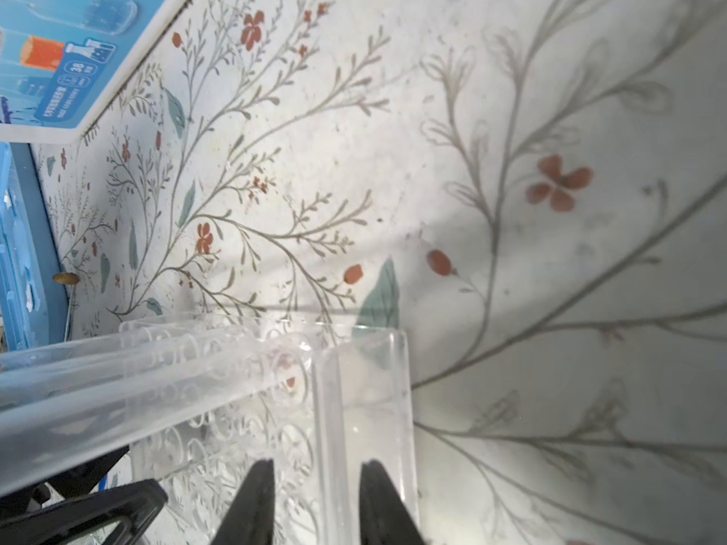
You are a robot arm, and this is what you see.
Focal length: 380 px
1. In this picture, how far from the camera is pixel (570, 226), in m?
Around 0.091 m.
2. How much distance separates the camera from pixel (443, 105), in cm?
Pixel (443, 105) sits about 10.5 cm away.
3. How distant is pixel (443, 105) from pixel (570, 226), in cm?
~4.3 cm
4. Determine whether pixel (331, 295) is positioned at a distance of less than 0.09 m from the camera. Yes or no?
no
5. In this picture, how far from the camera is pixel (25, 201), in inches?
I'd estimate 13.6 in.
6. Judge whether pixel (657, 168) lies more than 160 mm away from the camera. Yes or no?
no
